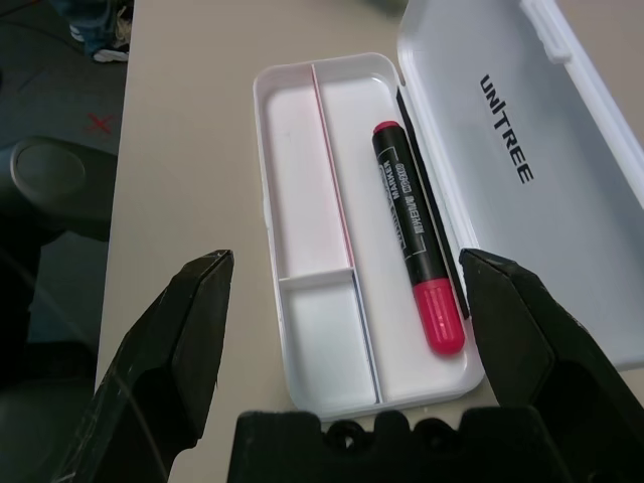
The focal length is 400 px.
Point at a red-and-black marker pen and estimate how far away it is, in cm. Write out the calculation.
Position in the image: (410, 213)
Endpoints: (384, 122), (450, 354)
Size in pixels = sqrt((450 - 384)**2 + (354 - 122)**2) = 241 px
Actual size ~ 12.4 cm
Depth = focal length * actual size / size in pixels = 400 * 12.4 / 241 = 20.6 cm
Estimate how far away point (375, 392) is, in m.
0.172
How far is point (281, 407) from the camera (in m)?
0.173
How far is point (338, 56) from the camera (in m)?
0.258
